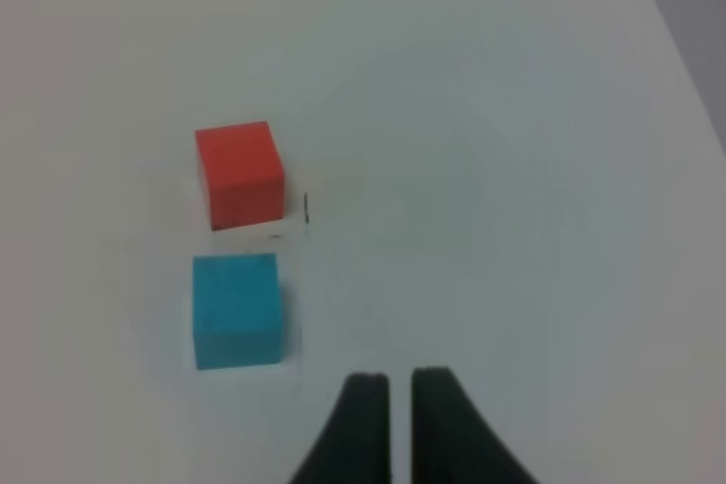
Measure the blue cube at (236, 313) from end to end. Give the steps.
Real span ~ 5.3 cm
Edges: (233, 256), (240, 365)
Apparent span = sqrt((240 - 233)**2 + (365 - 256)**2) = 109 px
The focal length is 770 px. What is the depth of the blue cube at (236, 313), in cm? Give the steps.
Depth = focal length * real span / apparent span = 770 * 5.3 / 109 = 37.4 cm
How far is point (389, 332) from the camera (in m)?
0.402
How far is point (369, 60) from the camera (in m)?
0.531
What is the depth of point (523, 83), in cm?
53.7
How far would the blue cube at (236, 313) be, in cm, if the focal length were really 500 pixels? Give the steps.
Depth = focal length * real span / apparent span = 500 * 5.3 / 109 = 24.3 cm
